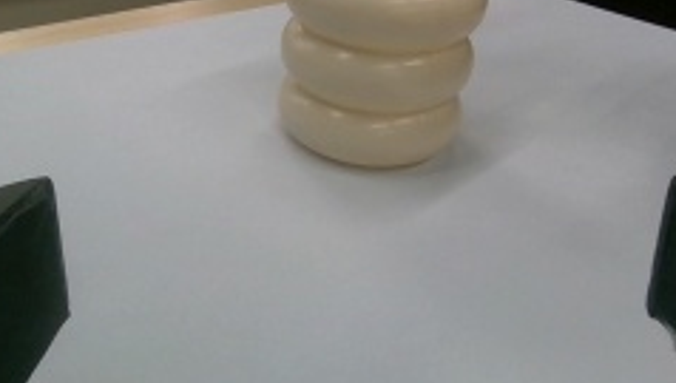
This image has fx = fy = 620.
Determine whether the spot at pixel (322, 273) is located at a distance greater than 10 centimetres from the camera. Return a boolean.
true
Determine whether the spot at pixel (268, 259) is located at a distance greater than 10 centimetres from the camera. Return a boolean.
true
Determine whether the spot at pixel (441, 83) is located at a distance greater than 10 centimetres from the camera. Return a boolean.
true
Determine whether the spot at pixel (222, 18) is located at a distance greater than 22 centimetres from the camera. Return a boolean.
true
Determine whether the spot at pixel (319, 251) is located at a distance greater than 42 centimetres from the camera. Return a boolean.
false
